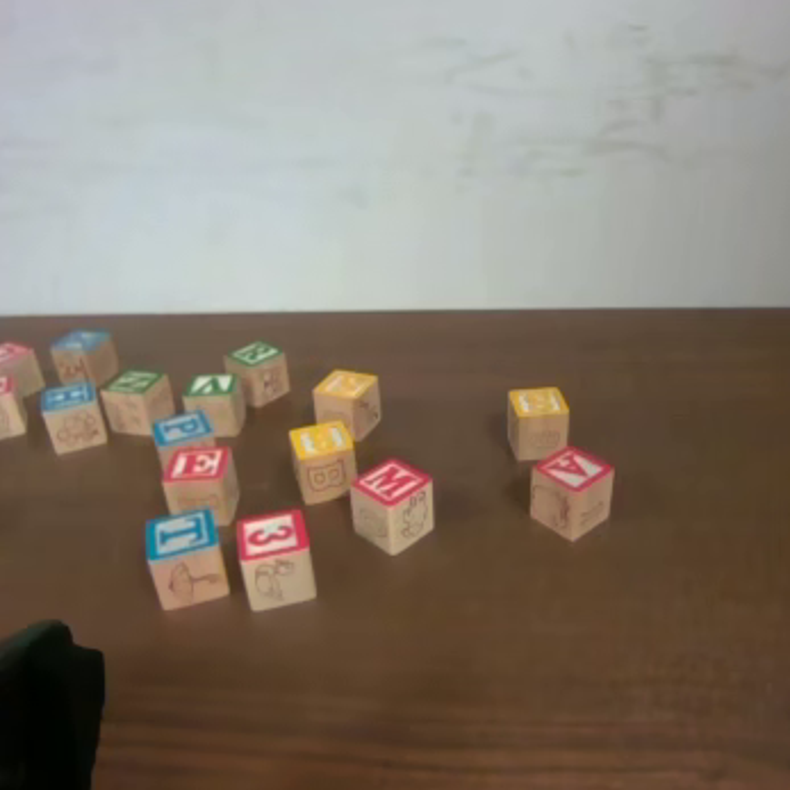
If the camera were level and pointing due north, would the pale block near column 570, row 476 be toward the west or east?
east
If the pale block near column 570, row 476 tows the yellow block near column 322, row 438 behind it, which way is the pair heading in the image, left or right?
right
